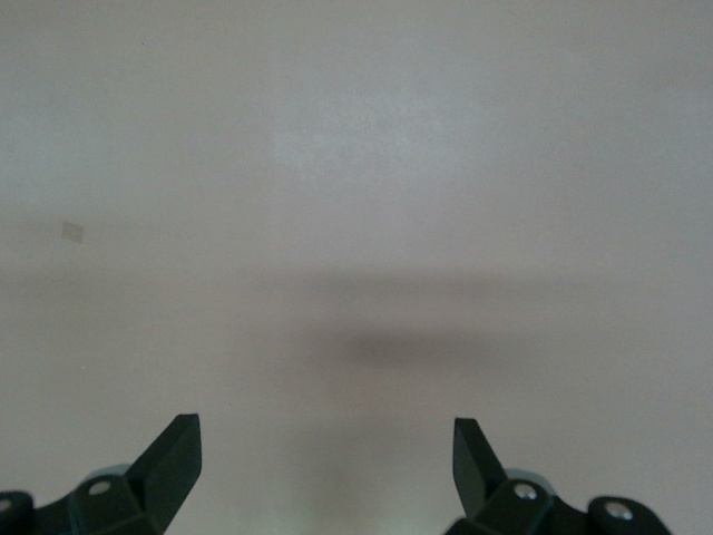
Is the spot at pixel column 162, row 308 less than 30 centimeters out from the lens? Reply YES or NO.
NO
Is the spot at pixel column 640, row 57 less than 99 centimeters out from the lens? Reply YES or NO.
YES
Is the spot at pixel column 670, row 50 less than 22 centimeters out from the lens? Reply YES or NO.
NO
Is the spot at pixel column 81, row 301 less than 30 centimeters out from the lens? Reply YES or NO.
NO
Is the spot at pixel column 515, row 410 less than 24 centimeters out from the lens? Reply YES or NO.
NO
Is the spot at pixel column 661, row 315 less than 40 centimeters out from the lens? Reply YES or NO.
NO
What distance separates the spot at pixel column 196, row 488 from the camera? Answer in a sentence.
The estimated depth of the spot at pixel column 196, row 488 from the camera is 63.2 centimeters.
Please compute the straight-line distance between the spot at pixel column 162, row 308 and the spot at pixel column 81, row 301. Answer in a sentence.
The straight-line distance between the spot at pixel column 162, row 308 and the spot at pixel column 81, row 301 is 11.8 centimeters.
